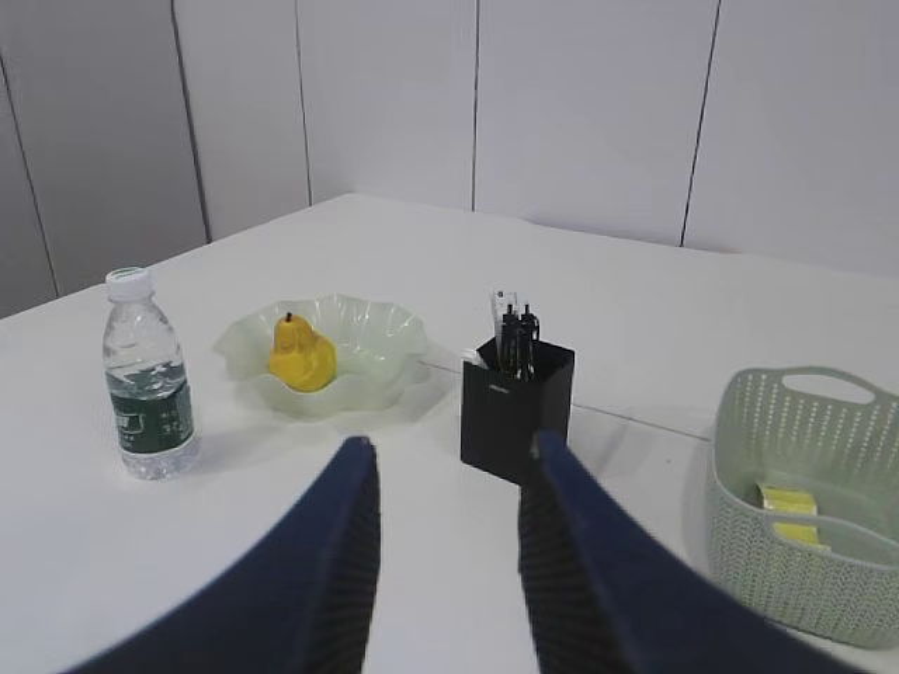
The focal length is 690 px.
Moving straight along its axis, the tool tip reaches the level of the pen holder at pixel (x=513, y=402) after 377 mm.
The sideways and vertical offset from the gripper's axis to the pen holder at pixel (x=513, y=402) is 62 mm right and 227 mm down.
